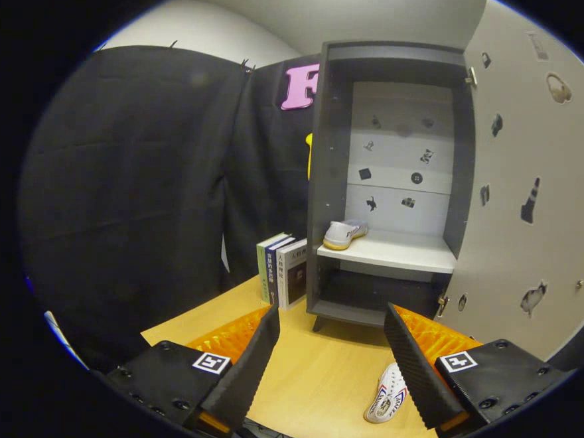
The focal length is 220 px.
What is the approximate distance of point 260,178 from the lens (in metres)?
0.94

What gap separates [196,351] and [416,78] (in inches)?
28.76

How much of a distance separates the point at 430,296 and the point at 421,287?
0.06 m

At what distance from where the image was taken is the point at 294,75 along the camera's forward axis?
2.553ft

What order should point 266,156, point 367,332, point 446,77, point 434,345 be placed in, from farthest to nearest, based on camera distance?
point 266,156 → point 367,332 → point 446,77 → point 434,345

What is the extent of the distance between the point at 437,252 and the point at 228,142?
0.99 metres

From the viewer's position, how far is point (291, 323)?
61.8 cm

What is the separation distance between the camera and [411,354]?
75 millimetres

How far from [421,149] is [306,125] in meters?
0.48

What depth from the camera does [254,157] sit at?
0.93 meters

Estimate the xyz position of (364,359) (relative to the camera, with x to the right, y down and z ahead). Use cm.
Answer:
(16.3, 41.8, 42.7)

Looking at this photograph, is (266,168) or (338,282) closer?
(338,282)

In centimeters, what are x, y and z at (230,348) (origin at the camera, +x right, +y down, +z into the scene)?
(-3.6, 7.4, 9.0)

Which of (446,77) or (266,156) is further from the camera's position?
(266,156)

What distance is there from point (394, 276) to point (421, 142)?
0.52m

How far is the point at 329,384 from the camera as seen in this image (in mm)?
357

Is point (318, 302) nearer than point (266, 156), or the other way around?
point (318, 302)

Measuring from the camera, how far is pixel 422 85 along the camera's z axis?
44.0 centimetres

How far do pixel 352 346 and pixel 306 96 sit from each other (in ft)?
3.42

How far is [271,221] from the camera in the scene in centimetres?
97.0

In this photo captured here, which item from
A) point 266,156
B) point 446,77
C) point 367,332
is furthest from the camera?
point 266,156

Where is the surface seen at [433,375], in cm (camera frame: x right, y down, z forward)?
(5.2, 7.4, 5.0)

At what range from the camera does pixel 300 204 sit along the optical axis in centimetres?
88.9
